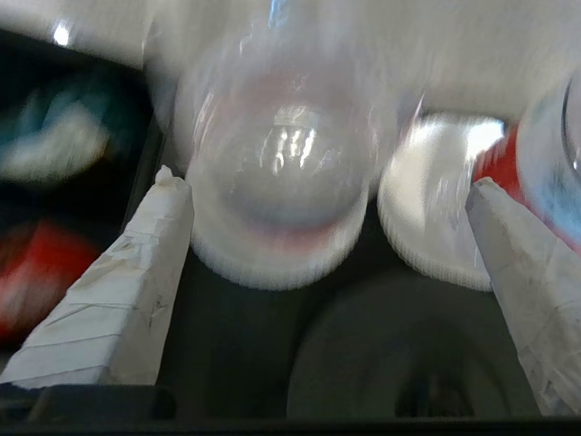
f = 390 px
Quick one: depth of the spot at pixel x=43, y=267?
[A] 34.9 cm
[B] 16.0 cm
B
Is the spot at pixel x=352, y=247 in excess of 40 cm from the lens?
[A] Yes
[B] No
B
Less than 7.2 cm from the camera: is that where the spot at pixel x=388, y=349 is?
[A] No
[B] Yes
A
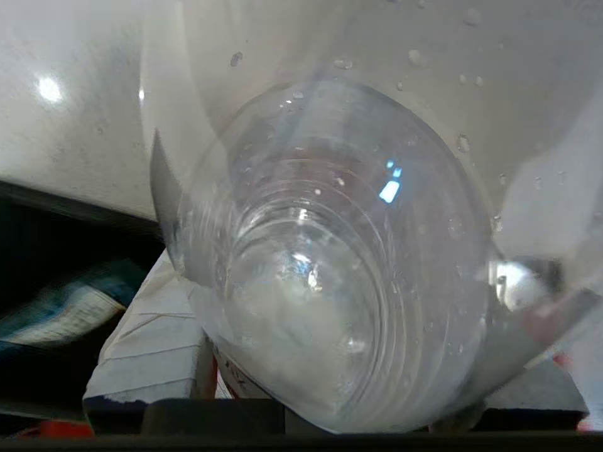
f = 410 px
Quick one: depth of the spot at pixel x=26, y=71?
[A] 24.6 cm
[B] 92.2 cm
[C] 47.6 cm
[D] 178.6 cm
A
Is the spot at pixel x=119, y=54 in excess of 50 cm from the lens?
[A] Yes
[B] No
B
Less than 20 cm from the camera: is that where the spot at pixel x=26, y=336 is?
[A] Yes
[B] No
A
